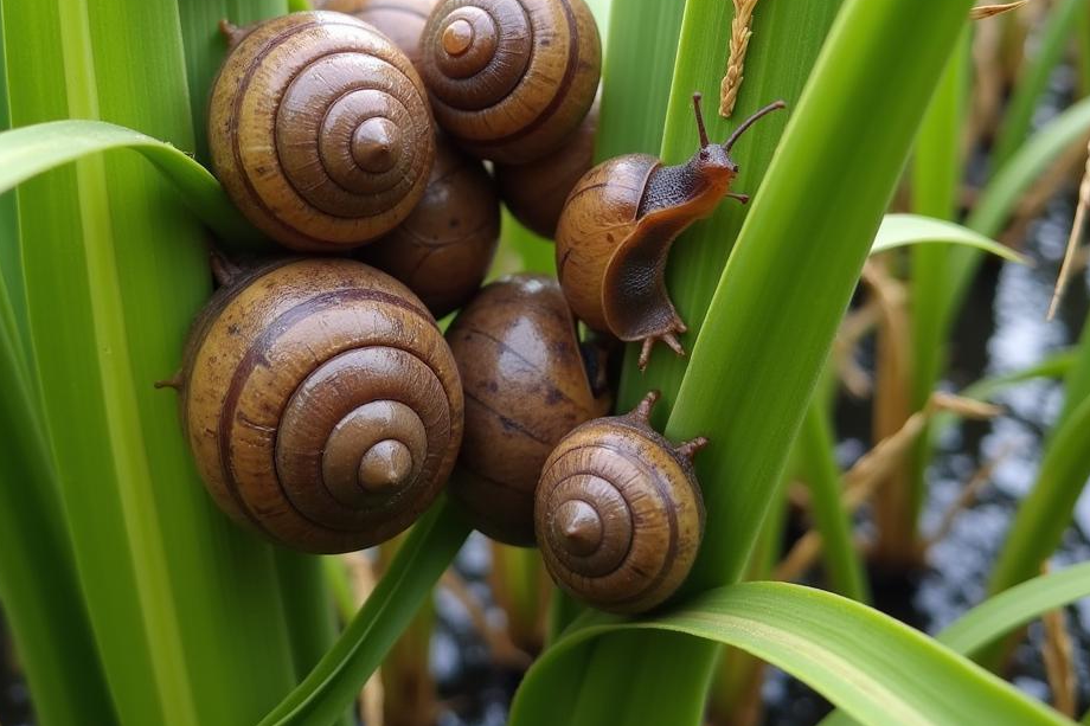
How about the large snail shell at pixel x=320, y=404, does it exceed 0.07 meters across?
No.
